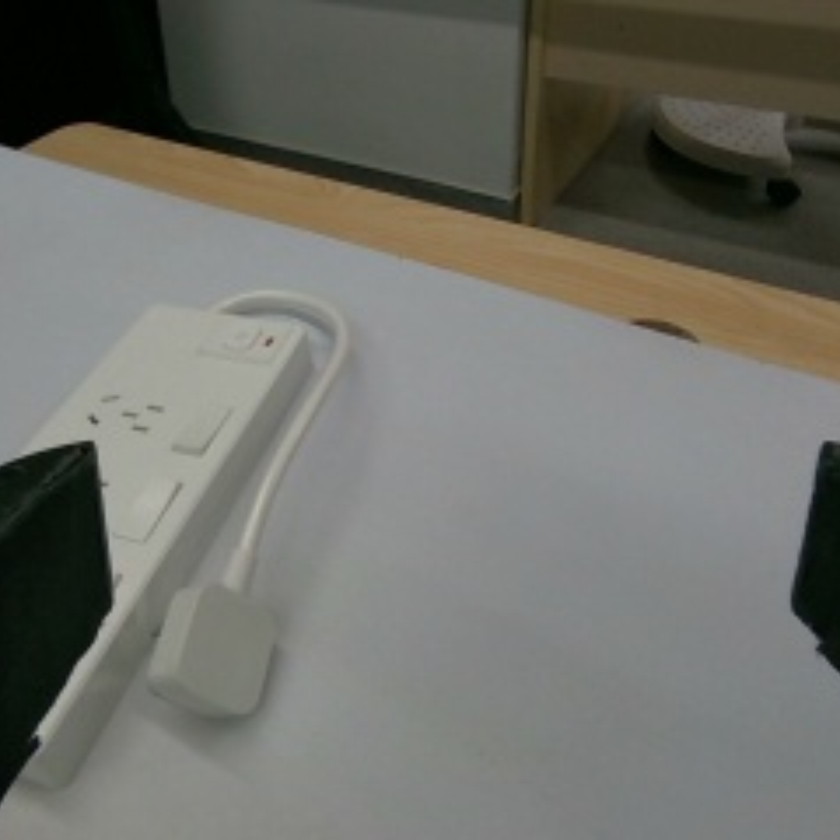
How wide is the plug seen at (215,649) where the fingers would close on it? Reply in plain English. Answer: The true width of the plug seen at (215,649) is 3.7 cm.
